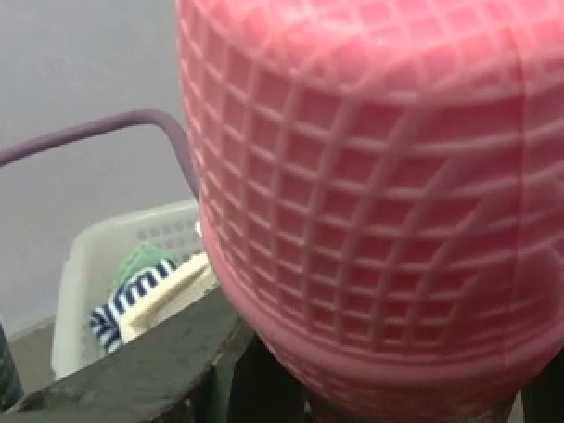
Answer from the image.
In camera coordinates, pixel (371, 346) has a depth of 8.1 cm.
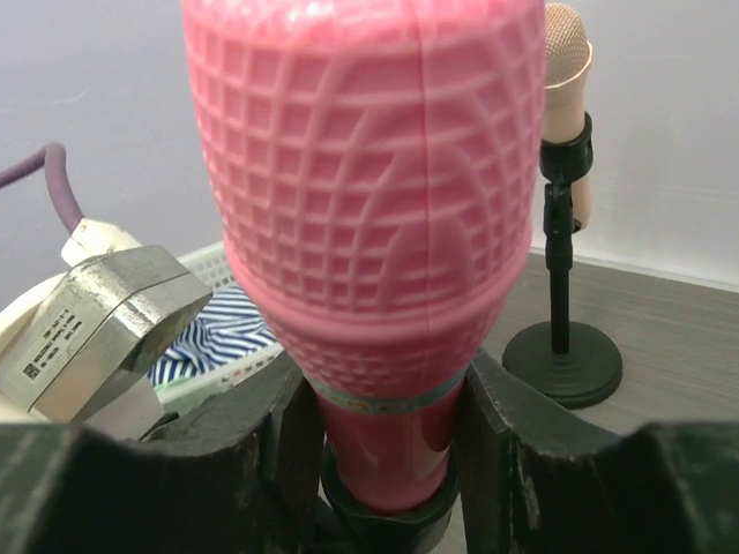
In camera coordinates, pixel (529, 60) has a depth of 5.9 cm.
